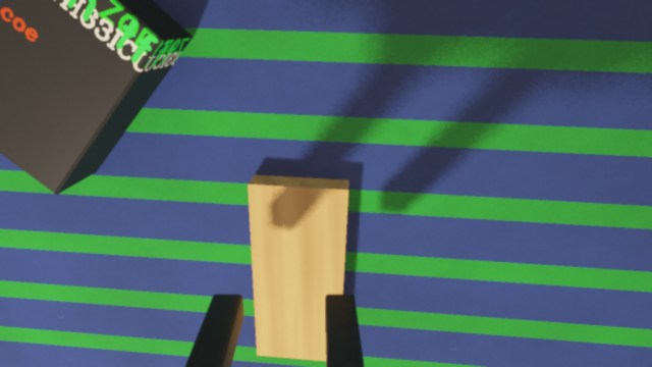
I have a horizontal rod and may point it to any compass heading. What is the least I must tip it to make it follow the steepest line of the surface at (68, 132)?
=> 0 degrees
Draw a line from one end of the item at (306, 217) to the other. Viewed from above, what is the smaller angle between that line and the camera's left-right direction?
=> 88 degrees
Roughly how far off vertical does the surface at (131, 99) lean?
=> 0 degrees
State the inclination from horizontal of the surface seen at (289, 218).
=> 0 degrees
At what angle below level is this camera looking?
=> 67 degrees
